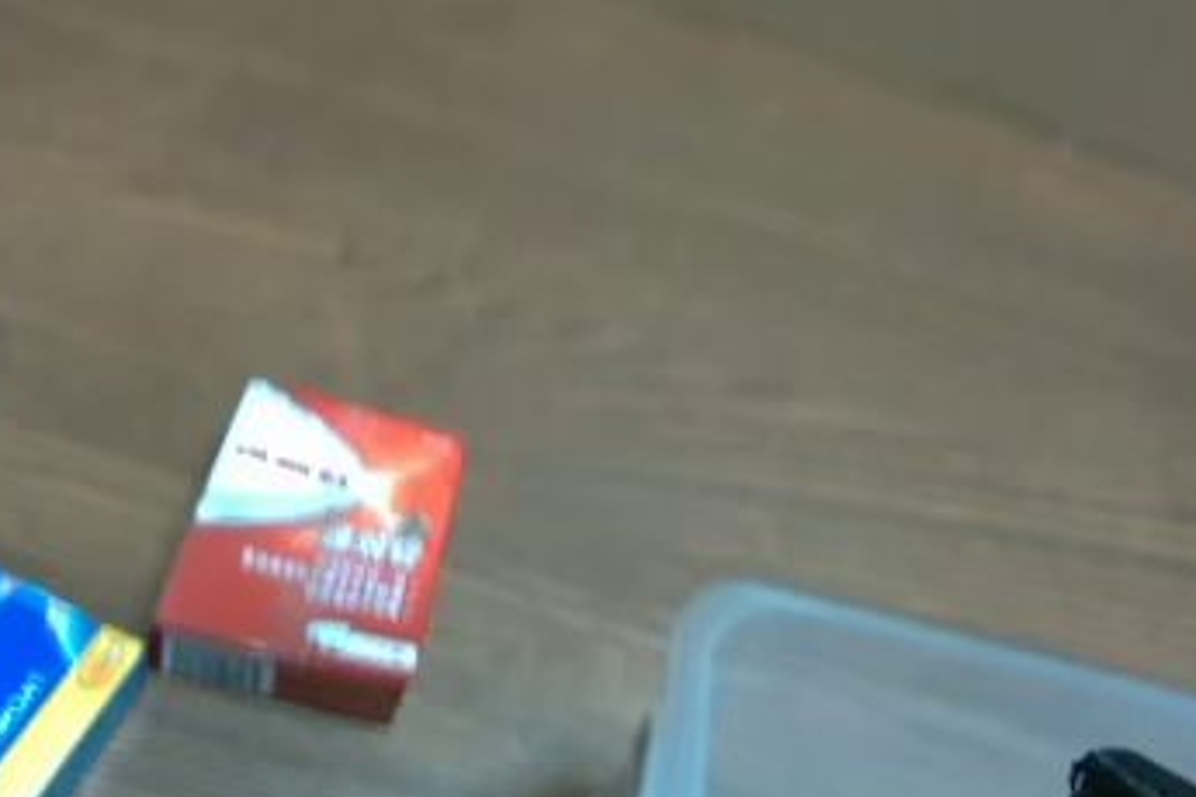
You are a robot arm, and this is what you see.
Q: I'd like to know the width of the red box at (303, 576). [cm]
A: 6.9cm
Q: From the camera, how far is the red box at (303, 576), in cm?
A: 31.6cm
